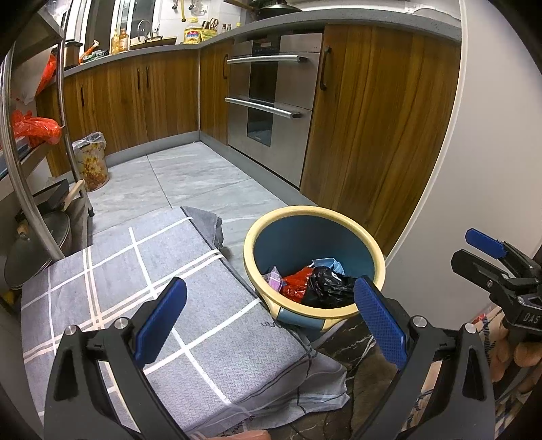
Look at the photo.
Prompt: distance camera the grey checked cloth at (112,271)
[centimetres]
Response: around 31.1 cm

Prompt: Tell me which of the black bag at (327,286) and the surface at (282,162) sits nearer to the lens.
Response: the black bag at (327,286)

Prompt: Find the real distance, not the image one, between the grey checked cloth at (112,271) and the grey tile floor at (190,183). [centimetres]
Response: around 77.0 cm

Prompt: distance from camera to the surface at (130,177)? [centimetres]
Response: around 103.6 cm

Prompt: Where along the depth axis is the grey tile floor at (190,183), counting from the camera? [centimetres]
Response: around 101.4 cm

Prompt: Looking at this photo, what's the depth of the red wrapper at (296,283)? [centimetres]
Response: around 43.8 cm

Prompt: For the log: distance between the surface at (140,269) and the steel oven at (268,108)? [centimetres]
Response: around 68.9 cm

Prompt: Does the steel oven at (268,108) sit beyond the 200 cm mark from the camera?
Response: nope

